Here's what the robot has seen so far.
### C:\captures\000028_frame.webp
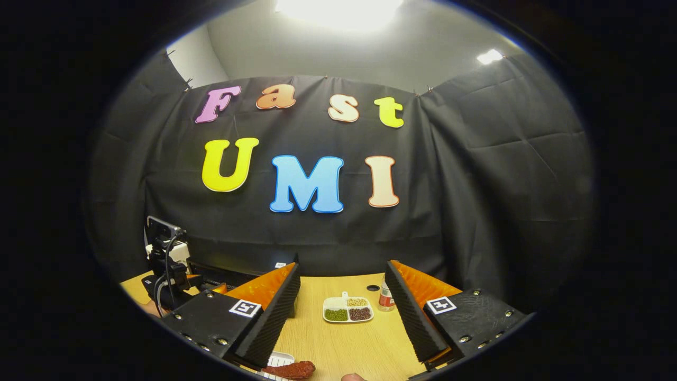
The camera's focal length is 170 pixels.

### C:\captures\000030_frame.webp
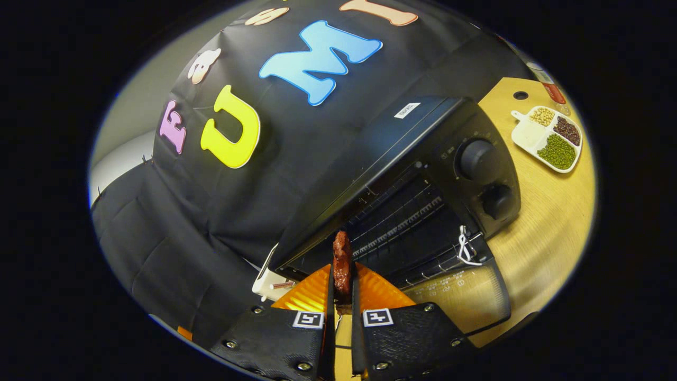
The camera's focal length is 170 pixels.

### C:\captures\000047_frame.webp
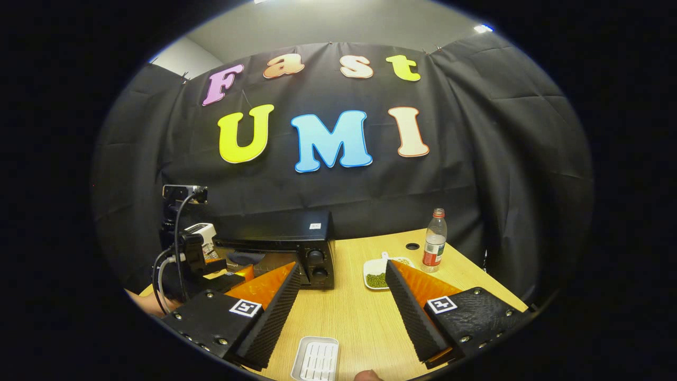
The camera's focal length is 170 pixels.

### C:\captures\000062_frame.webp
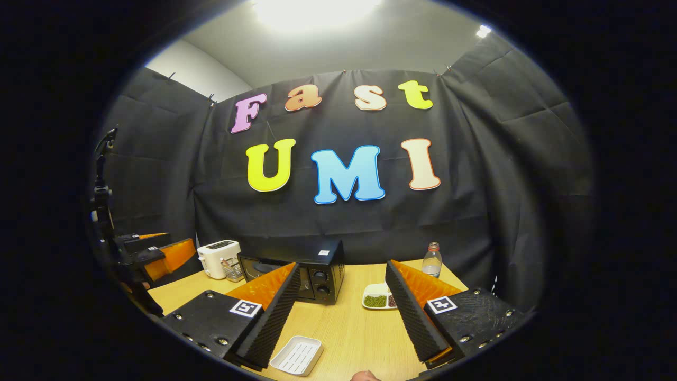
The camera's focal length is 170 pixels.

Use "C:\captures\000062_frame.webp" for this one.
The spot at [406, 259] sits 0.72 meters from the camera.
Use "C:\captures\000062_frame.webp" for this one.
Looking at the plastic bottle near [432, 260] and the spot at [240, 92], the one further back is the spot at [240, 92].
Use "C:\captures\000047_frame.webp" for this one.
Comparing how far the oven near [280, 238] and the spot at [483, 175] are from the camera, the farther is the spot at [483, 175].
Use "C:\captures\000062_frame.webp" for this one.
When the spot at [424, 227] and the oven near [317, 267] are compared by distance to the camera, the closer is the oven near [317, 267].
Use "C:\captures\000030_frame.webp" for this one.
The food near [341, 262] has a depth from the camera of 0.11 meters.
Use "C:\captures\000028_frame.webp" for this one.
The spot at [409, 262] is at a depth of 0.77 meters.
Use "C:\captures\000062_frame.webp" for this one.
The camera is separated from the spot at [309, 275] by 0.43 meters.
